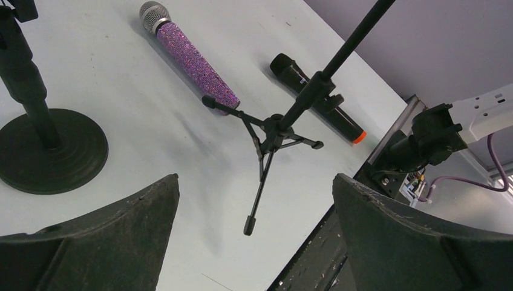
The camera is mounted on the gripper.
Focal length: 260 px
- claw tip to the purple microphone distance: 40.5 cm.
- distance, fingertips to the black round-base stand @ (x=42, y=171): 27.4 cm.
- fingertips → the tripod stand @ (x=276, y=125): 17.2 cm.
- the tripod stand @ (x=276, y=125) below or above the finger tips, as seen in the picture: Above.
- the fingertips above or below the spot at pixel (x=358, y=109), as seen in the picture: Below.
